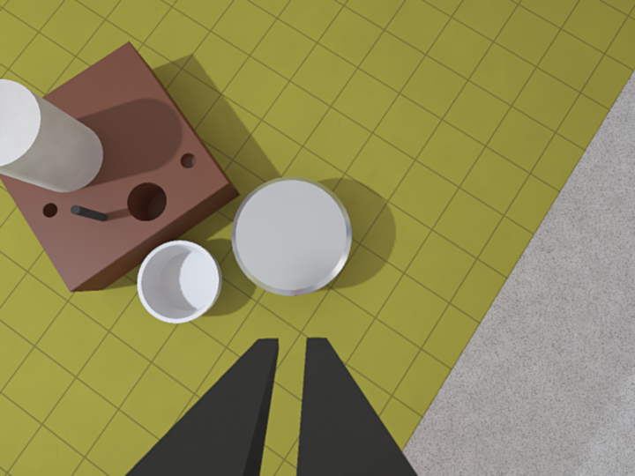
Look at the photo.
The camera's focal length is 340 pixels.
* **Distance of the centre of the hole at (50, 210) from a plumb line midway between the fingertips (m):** 0.19
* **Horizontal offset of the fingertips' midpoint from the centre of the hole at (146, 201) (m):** 0.14
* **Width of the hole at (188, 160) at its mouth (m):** 0.01
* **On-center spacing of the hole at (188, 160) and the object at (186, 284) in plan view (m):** 0.09
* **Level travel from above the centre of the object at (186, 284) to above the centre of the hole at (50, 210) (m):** 0.10
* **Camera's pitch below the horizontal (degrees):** 83
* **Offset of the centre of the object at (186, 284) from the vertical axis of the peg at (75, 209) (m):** 0.07
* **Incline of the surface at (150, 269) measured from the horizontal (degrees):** 83
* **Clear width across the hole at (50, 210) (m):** 0.01
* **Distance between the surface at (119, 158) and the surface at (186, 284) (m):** 0.10
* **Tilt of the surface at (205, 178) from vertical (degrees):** 90
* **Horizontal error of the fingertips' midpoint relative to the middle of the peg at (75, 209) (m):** 0.16
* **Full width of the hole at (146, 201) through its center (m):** 0.03
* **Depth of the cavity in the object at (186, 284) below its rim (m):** 0.02
